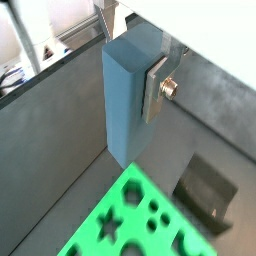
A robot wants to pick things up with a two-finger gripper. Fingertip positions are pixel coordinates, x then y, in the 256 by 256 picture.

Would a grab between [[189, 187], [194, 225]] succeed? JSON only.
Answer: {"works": true}

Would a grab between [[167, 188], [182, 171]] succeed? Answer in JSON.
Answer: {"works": false, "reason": "off_balance"}

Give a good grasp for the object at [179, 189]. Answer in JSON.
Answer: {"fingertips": [[191, 223], [201, 199]]}

